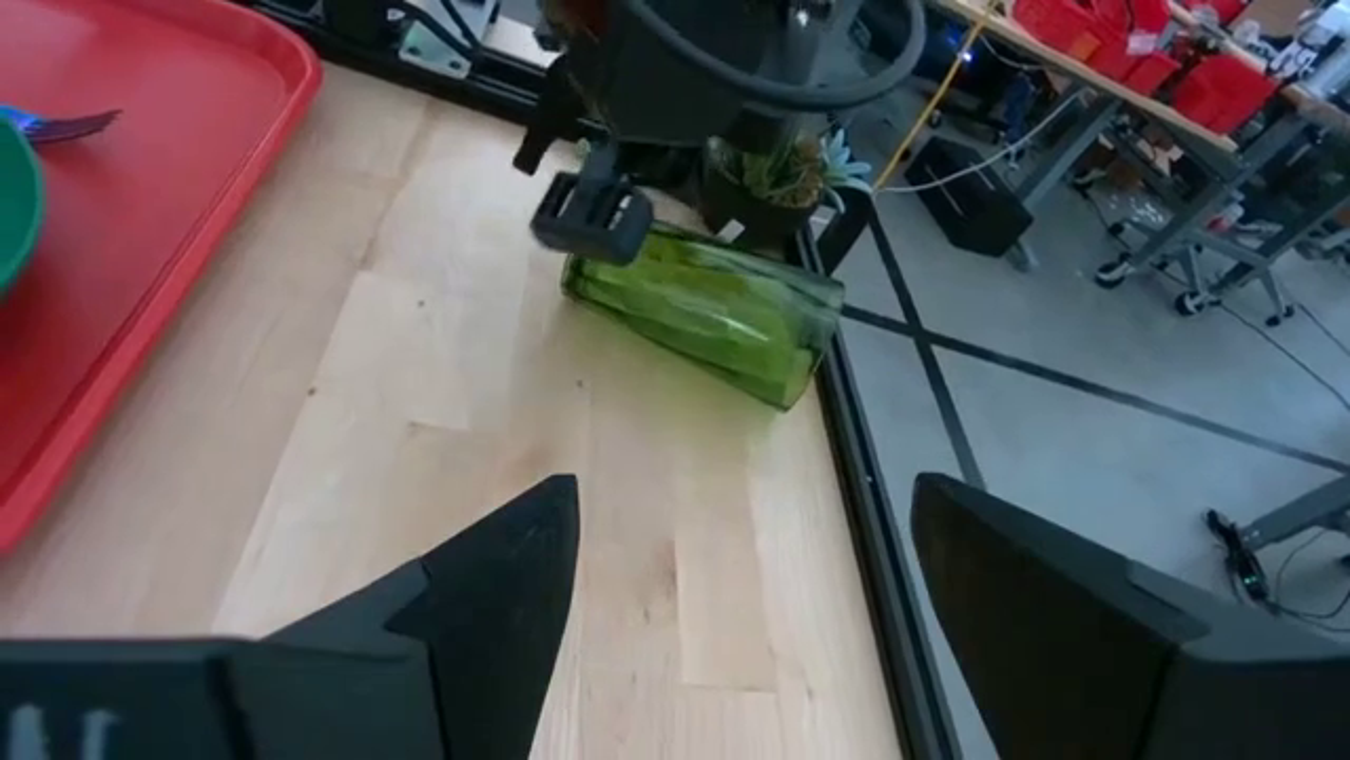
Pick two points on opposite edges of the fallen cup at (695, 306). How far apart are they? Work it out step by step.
True size ~ 7.5 cm
Endpoints: (673, 351), (726, 246)
Size in the image = sqrt((726 - 673)**2 + (351 - 246)**2) = 118 px
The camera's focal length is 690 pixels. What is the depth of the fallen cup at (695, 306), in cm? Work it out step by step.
Depth = focal length * true size / size in the image = 690 * 7.5 / 118 = 43.9 cm
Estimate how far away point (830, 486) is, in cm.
41.5
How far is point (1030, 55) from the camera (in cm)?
226.8
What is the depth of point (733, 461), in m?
0.399
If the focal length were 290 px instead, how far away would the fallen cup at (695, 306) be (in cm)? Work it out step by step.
Depth = focal length * true size / size in the image = 290 * 7.5 / 118 = 18.4 cm
